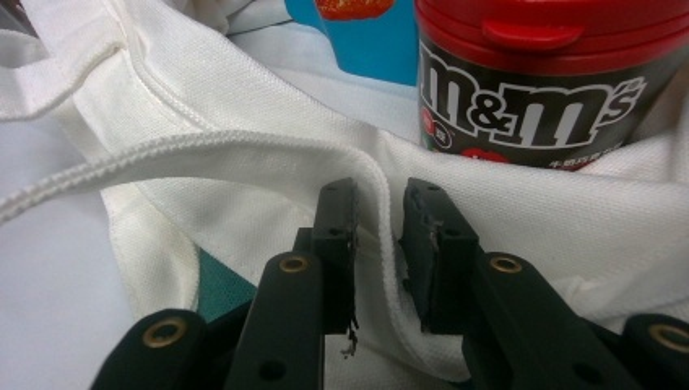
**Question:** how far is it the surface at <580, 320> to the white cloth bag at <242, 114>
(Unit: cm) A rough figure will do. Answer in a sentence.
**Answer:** The surface at <580, 320> and the white cloth bag at <242, 114> are 8 cm apart.

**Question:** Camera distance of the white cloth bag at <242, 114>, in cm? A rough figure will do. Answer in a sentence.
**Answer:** The range from the camera to the white cloth bag at <242, 114> is 9 cm.

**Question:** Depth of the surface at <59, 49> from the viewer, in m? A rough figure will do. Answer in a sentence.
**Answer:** The surface at <59, 49> is at a depth of 0.13 m.

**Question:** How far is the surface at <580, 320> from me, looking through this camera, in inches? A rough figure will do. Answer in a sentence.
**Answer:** The camera is separated from the surface at <580, 320> by 2 in.

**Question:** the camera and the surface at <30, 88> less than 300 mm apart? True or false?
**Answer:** true

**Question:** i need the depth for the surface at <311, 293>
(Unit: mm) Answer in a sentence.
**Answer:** The camera sees the surface at <311, 293> at a depth of 60 mm.

